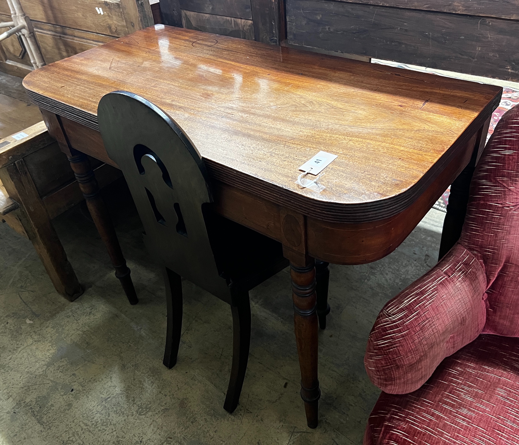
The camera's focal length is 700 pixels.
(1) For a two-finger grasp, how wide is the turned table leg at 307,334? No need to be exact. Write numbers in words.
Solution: five centimetres
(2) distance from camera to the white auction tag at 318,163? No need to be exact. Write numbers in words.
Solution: one hundred fifty-two centimetres
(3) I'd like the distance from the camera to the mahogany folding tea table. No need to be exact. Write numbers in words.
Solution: one hundred sixty-three centimetres
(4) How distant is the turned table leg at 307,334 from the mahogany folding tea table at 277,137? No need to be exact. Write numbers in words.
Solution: forty-nine centimetres
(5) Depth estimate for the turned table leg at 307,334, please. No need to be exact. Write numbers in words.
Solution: one hundred seventy-three centimetres
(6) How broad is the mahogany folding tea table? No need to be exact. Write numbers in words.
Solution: ninety centimetres
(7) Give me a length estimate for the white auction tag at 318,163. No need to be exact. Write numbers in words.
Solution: eight centimetres
